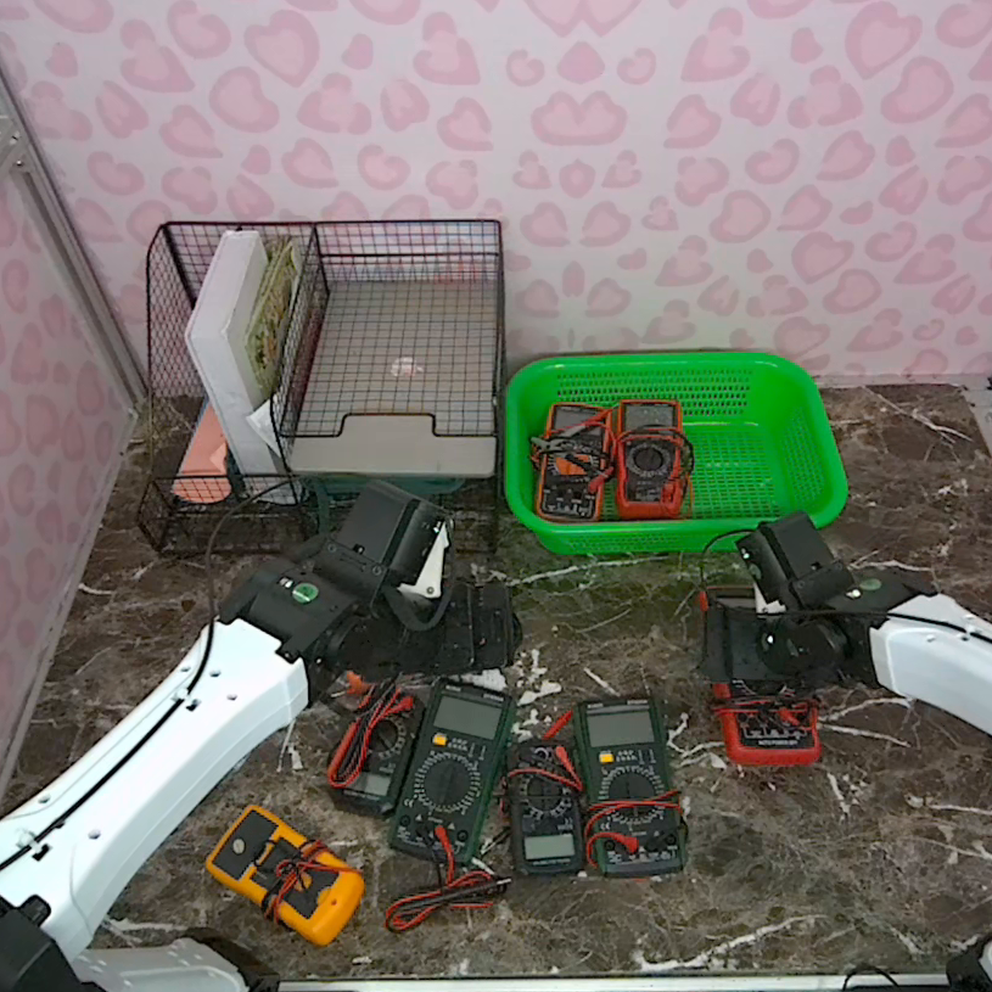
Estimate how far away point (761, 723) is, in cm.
84.8
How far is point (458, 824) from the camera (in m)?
0.842
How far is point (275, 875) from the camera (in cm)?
79.8
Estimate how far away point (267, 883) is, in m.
0.797
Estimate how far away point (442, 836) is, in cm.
82.5
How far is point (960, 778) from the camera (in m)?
0.893
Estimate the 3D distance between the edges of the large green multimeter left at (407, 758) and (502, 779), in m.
0.094
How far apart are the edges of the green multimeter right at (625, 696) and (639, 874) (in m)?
0.167
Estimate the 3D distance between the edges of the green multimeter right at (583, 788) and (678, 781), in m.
0.091
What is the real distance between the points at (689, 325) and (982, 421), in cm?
41.6
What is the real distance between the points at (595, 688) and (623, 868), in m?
0.193
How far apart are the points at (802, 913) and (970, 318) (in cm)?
77.8
